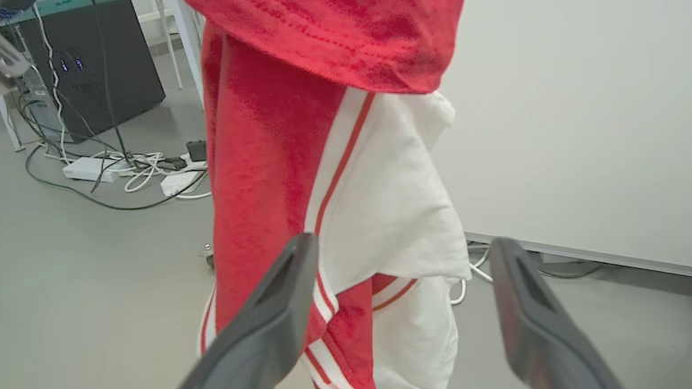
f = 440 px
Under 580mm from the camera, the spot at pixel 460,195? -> No
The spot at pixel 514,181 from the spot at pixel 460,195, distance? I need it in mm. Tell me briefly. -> I'd say 108mm.
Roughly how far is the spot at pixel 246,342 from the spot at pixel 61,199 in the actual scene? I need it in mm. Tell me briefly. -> Around 1619mm.
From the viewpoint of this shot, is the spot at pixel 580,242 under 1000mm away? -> Yes
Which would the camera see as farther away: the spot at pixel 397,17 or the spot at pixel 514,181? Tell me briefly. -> I think the spot at pixel 514,181.
